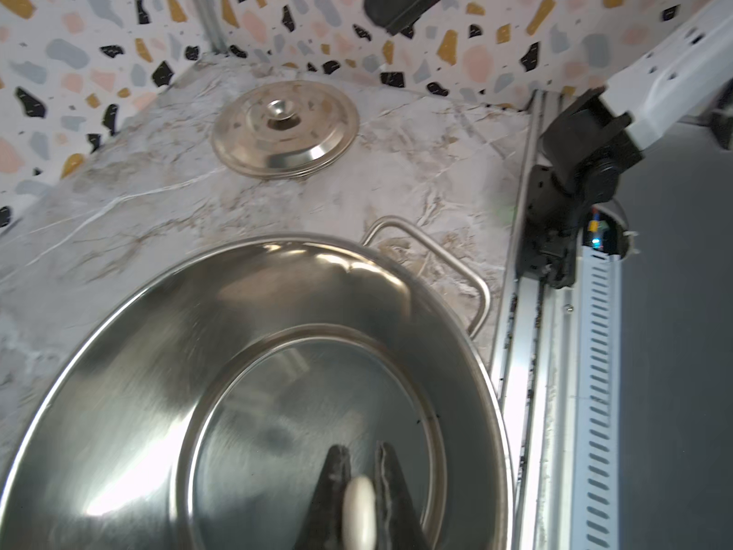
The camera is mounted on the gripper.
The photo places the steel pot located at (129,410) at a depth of 22 centimeters.
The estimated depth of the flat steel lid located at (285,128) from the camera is 54 centimeters.
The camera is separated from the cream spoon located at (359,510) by 7 centimeters.
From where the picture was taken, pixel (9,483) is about 15 centimeters away.
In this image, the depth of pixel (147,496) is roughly 25 centimeters.
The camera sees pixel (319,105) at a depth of 57 centimeters.
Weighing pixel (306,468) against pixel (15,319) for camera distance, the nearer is pixel (306,468).
